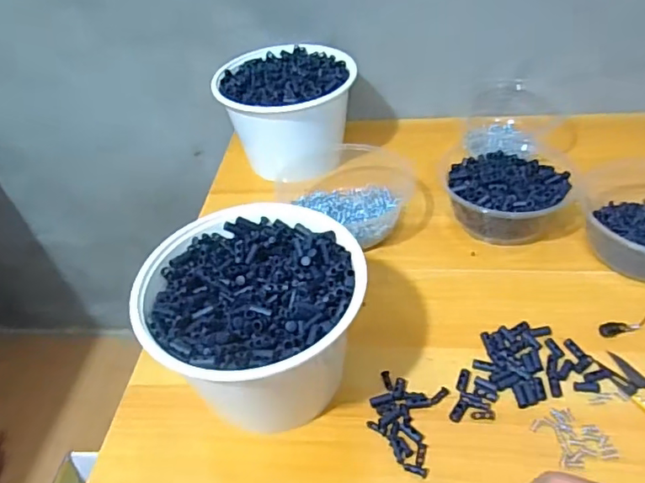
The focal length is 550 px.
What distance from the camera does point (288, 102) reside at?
24.18 inches

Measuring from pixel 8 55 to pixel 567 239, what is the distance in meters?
0.79

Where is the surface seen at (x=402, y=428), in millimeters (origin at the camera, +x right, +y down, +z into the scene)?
(62, 144, 418)

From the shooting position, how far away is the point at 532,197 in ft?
1.73

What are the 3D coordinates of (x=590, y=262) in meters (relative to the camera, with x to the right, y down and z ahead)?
(0.263, 0.021, 0.535)

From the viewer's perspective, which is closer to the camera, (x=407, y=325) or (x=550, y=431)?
(x=550, y=431)

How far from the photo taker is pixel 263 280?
43.5 cm

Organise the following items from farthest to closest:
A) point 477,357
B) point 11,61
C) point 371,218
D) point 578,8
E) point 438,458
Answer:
point 11,61 > point 578,8 > point 371,218 > point 477,357 > point 438,458

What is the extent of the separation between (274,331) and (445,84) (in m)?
0.49

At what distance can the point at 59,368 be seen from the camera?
120.0 cm

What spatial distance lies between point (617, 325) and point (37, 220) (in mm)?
939

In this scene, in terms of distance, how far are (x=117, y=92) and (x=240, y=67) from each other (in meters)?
0.24

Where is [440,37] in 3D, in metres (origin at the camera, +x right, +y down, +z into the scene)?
(0.152, -0.262, 0.700)

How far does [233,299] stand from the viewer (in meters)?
0.43

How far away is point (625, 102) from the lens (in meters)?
0.72

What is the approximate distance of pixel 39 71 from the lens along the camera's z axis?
0.81m

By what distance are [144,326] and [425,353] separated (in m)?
0.23

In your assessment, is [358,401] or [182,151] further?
[182,151]

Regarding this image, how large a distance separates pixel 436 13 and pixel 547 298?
389mm

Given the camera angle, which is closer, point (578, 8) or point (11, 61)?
point (578, 8)

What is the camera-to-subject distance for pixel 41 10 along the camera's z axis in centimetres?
73.6

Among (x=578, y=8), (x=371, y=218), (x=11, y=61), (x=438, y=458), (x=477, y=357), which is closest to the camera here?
(x=438, y=458)

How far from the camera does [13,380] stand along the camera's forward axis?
3.836ft
